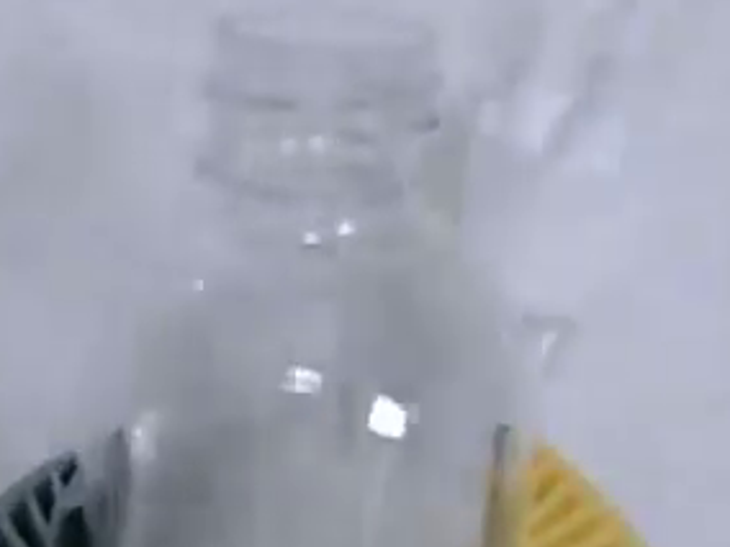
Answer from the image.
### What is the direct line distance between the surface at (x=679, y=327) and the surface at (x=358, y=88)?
about 5.9cm

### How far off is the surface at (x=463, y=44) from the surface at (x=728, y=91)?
about 3.6cm

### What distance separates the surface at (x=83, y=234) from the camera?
about 14.8cm

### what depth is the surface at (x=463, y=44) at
about 14.7cm

